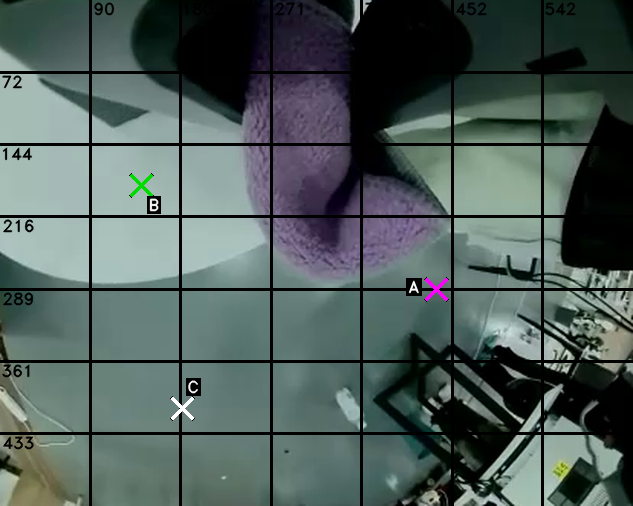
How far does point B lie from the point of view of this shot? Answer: 0.129 m.
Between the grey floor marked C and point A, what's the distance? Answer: 1.434 m.
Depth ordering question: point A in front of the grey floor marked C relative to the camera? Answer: No.
